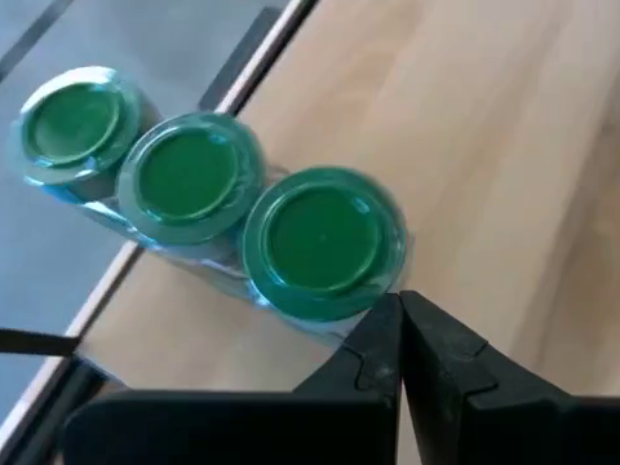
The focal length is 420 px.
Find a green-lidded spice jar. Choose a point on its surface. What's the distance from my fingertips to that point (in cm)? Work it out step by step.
Where the fingertips would meet: at (395, 309), depth ≈ 11.0 cm
Green-lidded spice jar: at (88, 114), depth ≈ 12.7 cm
Forward = object depth − fingertip depth = 12.7 − 11.0 = 1.7 cm
Right of the fingertips ≈ -9.2 cm
Down from the fingertips ≈ -5.6 cm
Distance = √(forward² + right² + down²) = √(1.7² + (-9.2)² + (-5.6)²) = 10.9 cm
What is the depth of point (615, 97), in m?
0.290
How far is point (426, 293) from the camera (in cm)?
21.0
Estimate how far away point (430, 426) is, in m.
0.076
